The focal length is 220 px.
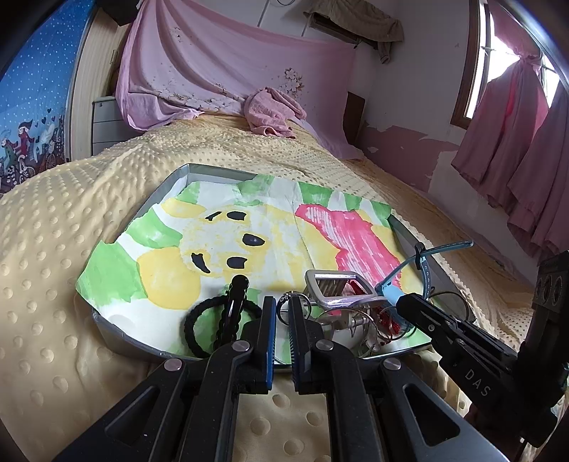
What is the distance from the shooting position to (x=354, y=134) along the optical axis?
1560 millimetres

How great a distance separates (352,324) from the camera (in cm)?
13.7

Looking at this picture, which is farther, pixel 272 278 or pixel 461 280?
pixel 461 280

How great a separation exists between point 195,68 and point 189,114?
0.426 meters

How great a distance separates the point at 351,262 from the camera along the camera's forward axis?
0.804 feet

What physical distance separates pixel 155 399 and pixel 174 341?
6.2 cm

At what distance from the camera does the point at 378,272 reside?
24.7 centimetres

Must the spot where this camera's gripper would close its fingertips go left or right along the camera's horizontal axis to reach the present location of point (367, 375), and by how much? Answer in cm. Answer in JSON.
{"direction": "right", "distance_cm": 3.1}

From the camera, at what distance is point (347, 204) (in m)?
0.329

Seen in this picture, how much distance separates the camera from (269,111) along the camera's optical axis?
3.193 ft

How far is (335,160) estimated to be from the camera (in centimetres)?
82.3

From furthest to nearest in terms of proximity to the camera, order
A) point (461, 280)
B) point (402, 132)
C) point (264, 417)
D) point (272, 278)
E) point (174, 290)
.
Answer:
1. point (402, 132)
2. point (461, 280)
3. point (272, 278)
4. point (174, 290)
5. point (264, 417)

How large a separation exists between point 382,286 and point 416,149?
1347mm

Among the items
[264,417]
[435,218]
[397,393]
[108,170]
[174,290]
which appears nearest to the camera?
[397,393]

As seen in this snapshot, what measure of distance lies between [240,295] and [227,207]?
14.6 cm

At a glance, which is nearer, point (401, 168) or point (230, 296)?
point (230, 296)

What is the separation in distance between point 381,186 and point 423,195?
0.903 ft

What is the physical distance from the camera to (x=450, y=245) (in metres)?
0.136

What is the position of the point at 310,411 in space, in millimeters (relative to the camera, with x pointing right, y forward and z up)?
(17, 97, -91)

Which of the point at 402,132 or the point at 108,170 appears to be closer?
the point at 108,170

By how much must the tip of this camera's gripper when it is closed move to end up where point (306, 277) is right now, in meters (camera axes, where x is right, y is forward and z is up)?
(0.017, 0.018, 0.015)

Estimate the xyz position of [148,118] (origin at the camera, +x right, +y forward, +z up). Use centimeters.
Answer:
(-68.8, 83.4, 66.9)

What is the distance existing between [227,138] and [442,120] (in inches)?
47.24

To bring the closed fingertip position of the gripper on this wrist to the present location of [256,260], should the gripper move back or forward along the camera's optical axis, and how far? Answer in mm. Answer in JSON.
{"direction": "forward", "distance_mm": 65}

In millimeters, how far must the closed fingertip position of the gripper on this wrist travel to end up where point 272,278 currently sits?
53

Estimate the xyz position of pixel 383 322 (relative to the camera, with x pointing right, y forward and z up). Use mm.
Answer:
(84, 160, -62)

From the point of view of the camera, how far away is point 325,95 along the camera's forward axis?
1.345m
